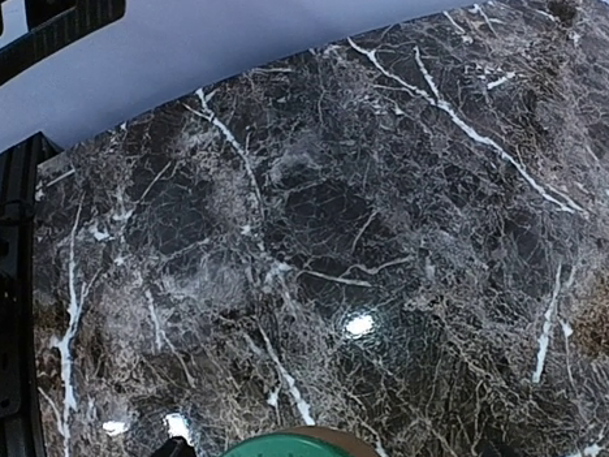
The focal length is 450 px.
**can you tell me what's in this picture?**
a dark marble-patterned surface with white veins and bright light reflections, with part of a rounded green object at the bottom edge and black parts along the left side.

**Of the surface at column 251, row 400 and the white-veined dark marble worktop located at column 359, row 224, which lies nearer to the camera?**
surface at column 251, row 400

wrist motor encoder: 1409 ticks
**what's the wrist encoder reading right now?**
the wrist motor encoder reads 1409 ticks.

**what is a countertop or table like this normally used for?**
it's normally used for putting things down or working on.

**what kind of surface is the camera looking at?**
a dark, shiny marble-look surface

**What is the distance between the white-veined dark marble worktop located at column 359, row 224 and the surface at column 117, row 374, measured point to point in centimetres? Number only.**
19.8

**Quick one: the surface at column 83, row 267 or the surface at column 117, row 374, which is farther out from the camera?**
surface at column 83, row 267

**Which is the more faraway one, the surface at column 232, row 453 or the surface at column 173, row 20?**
surface at column 173, row 20

